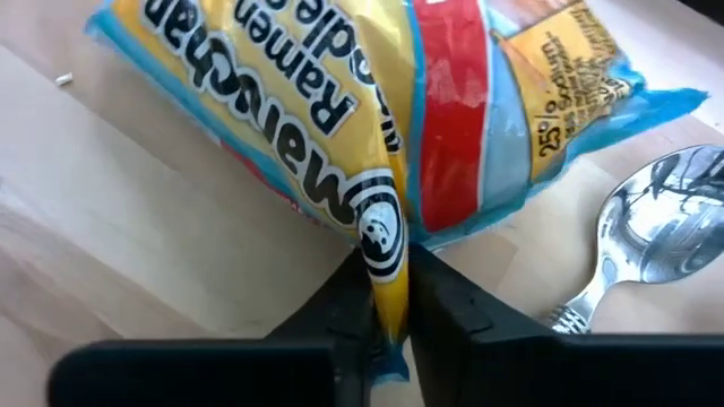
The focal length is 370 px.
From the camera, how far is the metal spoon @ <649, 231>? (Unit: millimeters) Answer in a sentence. Judging by eye, the metal spoon @ <649, 231> is 124 millimetres from the camera.
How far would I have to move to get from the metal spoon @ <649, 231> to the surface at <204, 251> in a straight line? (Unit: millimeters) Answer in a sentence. The distance of the metal spoon @ <649, 231> from the surface at <204, 251> is about 147 millimetres.
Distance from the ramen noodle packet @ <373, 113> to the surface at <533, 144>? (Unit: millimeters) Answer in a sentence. The actual distance between the surface at <533, 144> and the ramen noodle packet @ <373, 113> is close to 39 millimetres.
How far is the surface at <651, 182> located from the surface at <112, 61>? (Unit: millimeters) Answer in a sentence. Taking depth into account, the surface at <651, 182> and the surface at <112, 61> are 192 millimetres apart.
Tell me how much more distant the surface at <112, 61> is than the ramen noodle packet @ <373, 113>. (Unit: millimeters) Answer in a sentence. In this image, the surface at <112, 61> is behind the ramen noodle packet @ <373, 113> by roughly 50 millimetres.
